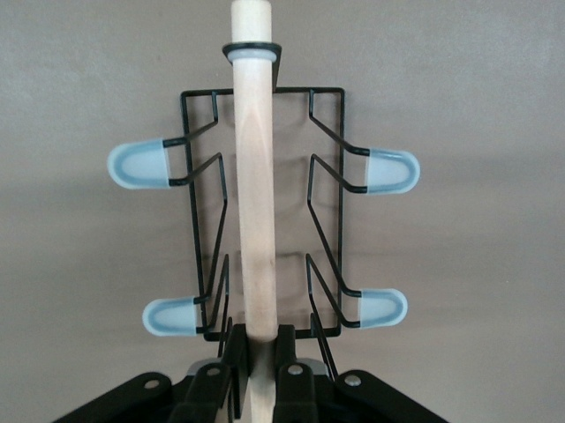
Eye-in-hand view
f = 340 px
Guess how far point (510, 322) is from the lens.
Point (510, 322) sits about 34.1 cm away.
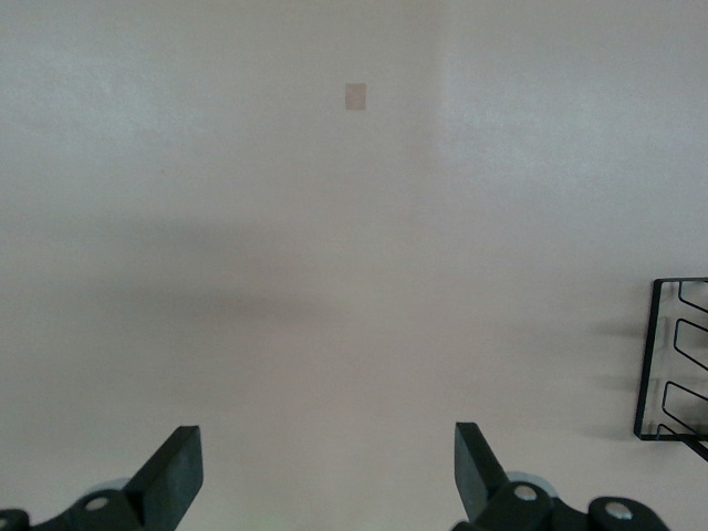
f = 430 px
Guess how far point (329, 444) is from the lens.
Point (329, 444) sits about 60.4 cm away.
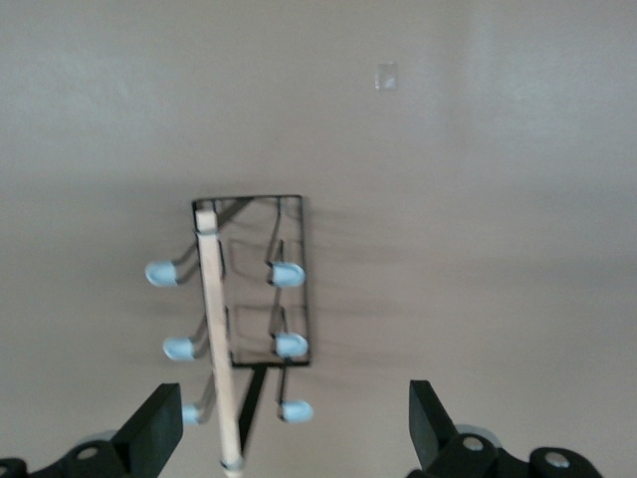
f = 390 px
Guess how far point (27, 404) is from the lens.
Point (27, 404) sits about 54.4 cm away.
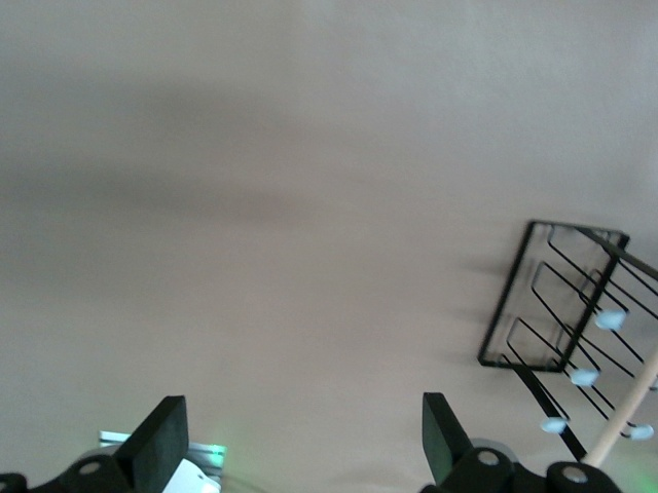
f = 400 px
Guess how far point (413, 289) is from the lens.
Point (413, 289) sits about 53.2 cm away.
